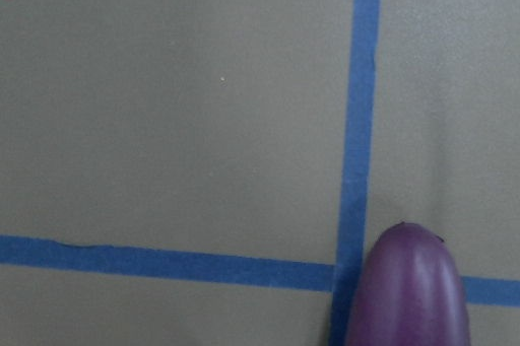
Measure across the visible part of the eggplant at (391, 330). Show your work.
Real span ≈ 3.8 cm
Opposite edges: (349, 327), (469, 338)
Span in pixels = √((469 - 349)² + (338 - 327)²) = 121 px
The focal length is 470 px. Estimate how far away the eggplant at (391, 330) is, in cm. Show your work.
Depth = focal length · real span / span in pixels = 470 · 3.8 / 121 = 14.8 cm
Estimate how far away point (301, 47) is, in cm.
17.5
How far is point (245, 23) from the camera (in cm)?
17.3
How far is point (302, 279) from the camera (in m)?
0.17
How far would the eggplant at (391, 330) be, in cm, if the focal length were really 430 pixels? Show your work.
Depth = focal length · real span / span in pixels = 430 · 3.8 / 121 = 13.5 cm
